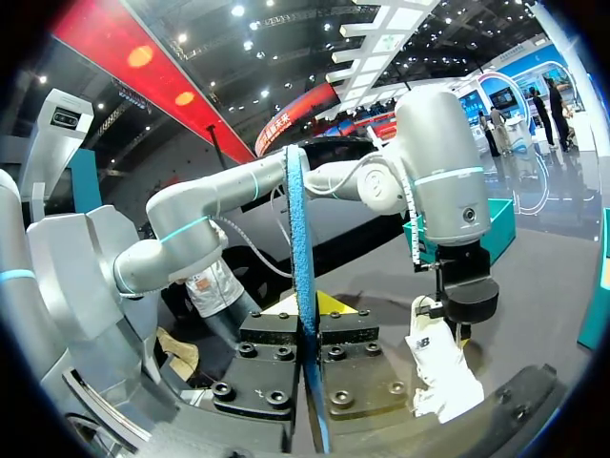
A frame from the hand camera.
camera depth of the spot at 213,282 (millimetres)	1245
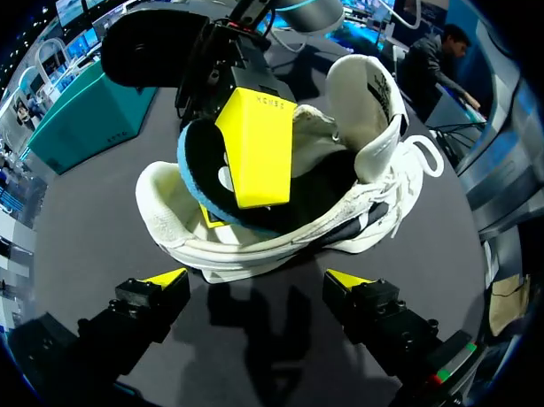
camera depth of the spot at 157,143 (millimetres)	249
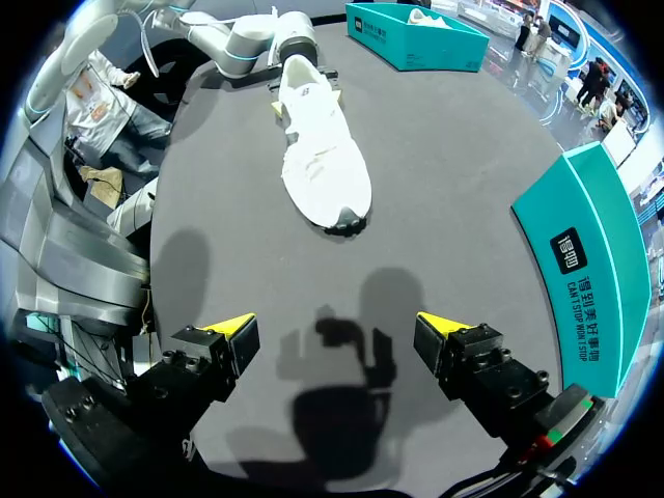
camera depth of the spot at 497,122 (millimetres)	336
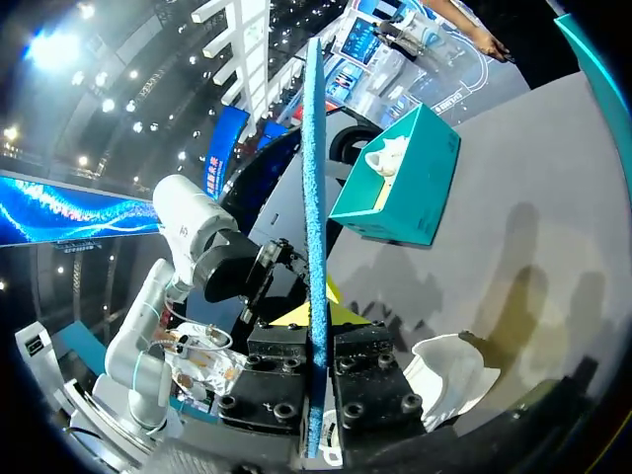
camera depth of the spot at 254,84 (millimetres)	5468
